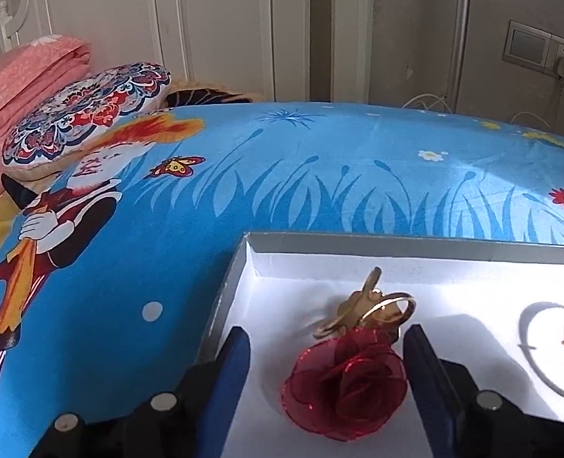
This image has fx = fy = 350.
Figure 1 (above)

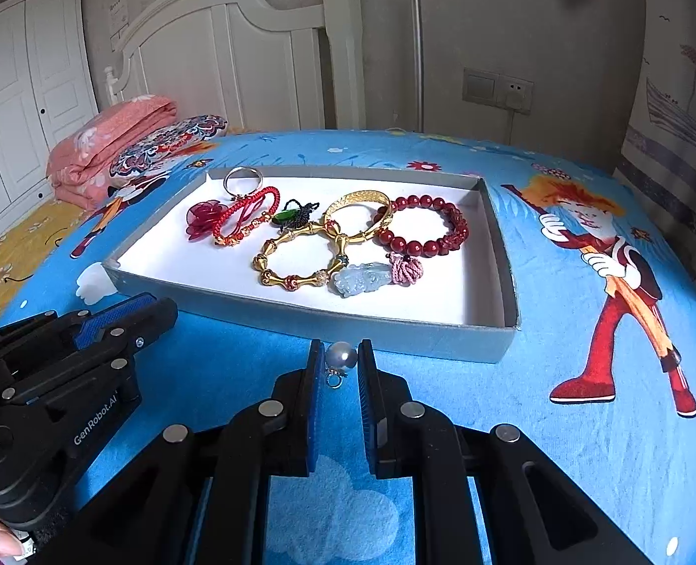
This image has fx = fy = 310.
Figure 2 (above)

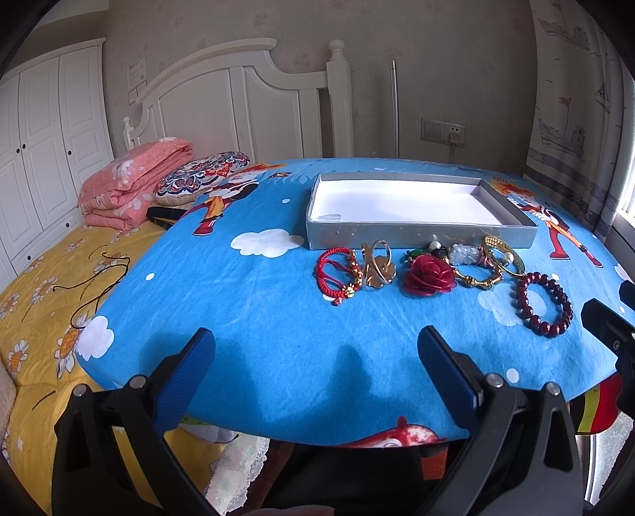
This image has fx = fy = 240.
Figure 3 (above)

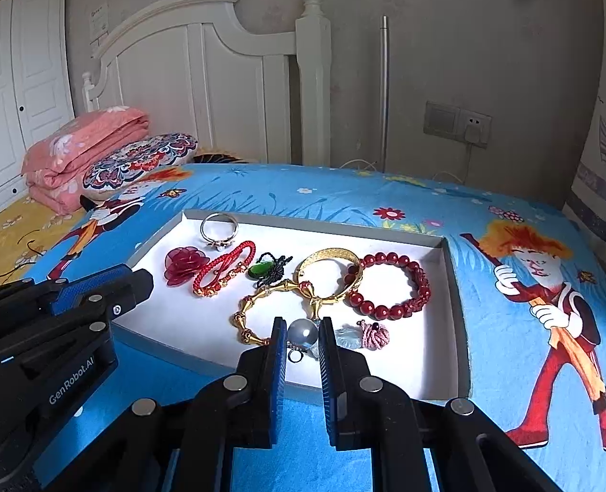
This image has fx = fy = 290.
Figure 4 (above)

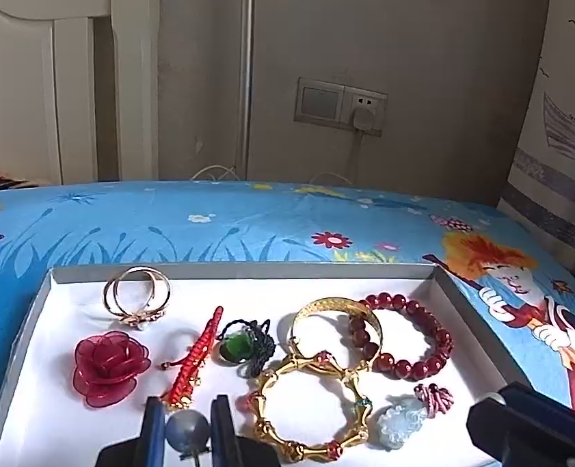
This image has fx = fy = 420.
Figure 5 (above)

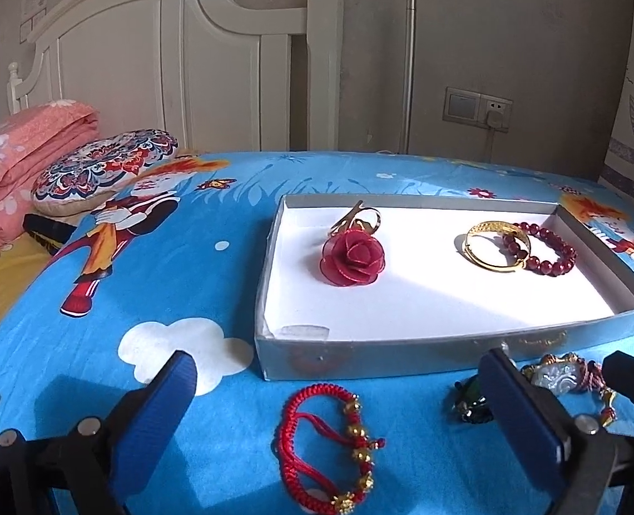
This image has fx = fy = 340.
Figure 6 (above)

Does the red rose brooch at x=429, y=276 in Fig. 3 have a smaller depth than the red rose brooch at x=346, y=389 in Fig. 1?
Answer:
no
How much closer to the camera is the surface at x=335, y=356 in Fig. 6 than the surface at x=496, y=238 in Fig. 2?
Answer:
1.3 in
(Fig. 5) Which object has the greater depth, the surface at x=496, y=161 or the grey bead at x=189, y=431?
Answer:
the surface at x=496, y=161
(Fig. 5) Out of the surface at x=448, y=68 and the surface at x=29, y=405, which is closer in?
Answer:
the surface at x=29, y=405
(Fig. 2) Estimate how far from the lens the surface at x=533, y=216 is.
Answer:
10.2 in
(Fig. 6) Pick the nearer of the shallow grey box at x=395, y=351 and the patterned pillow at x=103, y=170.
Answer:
the shallow grey box
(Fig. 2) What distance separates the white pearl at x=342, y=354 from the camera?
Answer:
4.6 in
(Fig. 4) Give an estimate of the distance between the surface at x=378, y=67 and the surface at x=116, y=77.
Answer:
48.5 in
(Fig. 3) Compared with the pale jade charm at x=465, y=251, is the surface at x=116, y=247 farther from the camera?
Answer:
yes
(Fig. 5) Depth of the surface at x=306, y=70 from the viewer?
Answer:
30.0 in
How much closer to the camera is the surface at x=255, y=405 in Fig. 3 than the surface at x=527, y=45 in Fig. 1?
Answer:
13.4 in
